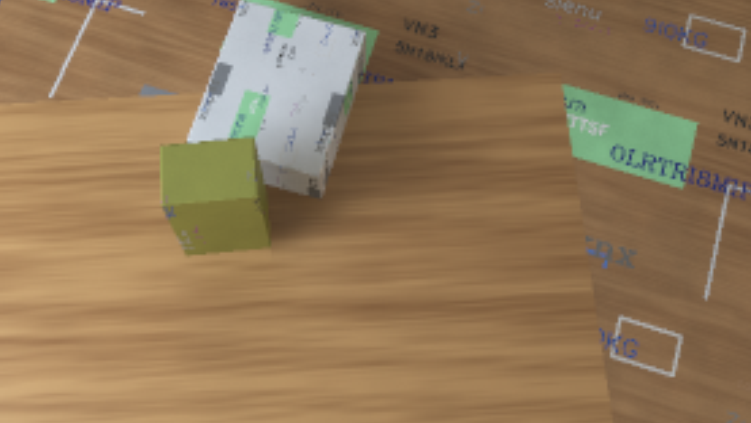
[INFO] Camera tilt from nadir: 18°
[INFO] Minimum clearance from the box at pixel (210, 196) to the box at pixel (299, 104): 0.6cm
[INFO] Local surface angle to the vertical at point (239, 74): 90°
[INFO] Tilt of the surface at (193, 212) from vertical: 2°
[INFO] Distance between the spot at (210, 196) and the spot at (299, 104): 9.8cm
